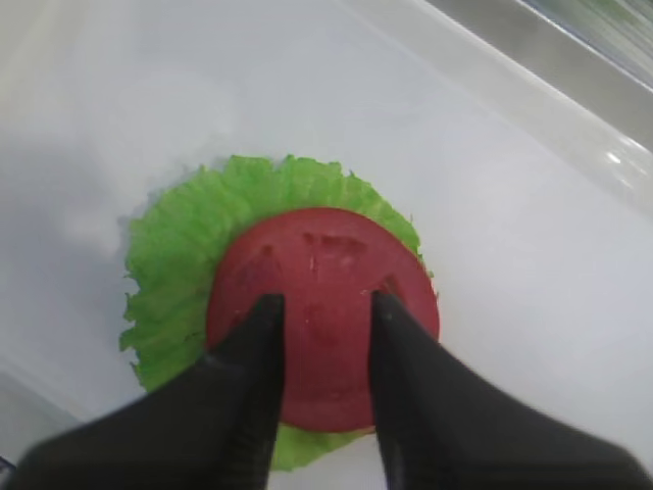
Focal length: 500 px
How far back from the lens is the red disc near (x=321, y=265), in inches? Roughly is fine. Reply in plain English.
The camera sees the red disc near (x=321, y=265) at a depth of 7 in.
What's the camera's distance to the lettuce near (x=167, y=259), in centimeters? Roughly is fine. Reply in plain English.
The lettuce near (x=167, y=259) is at a depth of 19 cm.
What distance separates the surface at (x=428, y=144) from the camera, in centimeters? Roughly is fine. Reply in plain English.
The distance from the camera to the surface at (x=428, y=144) is 21 cm.
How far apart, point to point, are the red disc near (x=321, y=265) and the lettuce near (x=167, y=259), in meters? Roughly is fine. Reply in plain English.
The distance from the red disc near (x=321, y=265) to the lettuce near (x=167, y=259) is 0.06 m.
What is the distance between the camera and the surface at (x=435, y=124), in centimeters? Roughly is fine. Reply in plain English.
Relative to the camera, the surface at (x=435, y=124) sits at a depth of 21 cm.
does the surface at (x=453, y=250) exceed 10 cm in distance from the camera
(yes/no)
yes
